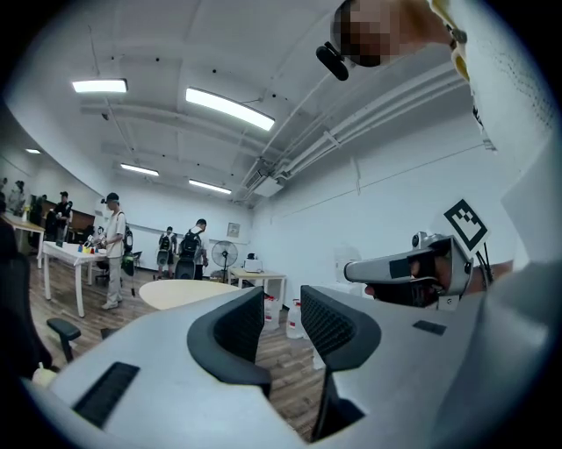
closer: the spot at column 362, row 155 or the spot at column 306, row 186	spot at column 362, row 155
the spot at column 306, row 186 / the spot at column 252, row 271 distance (m)	2.44
the spot at column 252, row 271 z-depth (m)	2.94
the spot at column 232, row 188 z-depth (m)	5.14
the spot at column 173, row 160 depth value (m)	3.49
